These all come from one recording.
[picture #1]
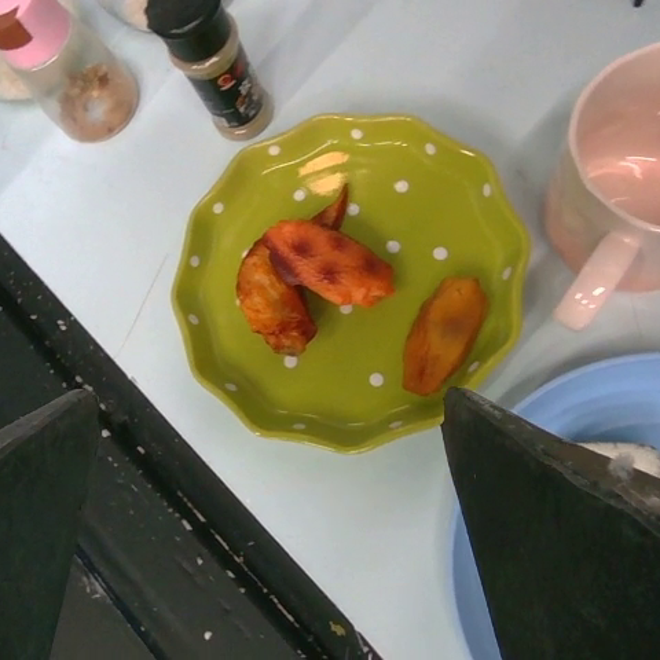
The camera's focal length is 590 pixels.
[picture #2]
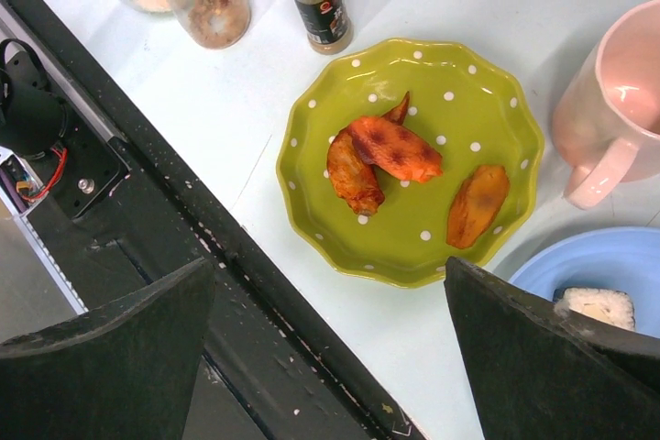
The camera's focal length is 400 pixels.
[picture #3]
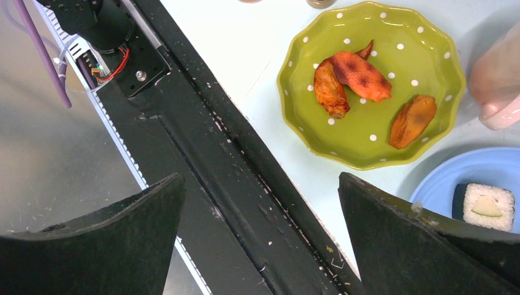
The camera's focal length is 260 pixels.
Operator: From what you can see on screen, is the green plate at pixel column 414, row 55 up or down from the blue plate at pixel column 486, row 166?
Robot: up
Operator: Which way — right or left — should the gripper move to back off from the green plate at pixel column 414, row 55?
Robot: left
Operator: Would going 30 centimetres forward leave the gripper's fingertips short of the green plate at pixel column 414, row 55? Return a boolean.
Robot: False
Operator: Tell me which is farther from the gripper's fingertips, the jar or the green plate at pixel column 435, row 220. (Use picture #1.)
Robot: jar
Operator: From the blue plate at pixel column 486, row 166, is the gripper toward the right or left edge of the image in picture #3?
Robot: left
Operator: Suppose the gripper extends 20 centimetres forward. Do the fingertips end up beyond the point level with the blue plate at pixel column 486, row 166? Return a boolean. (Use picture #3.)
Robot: True
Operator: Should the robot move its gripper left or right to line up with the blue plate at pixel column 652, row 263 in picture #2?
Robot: right
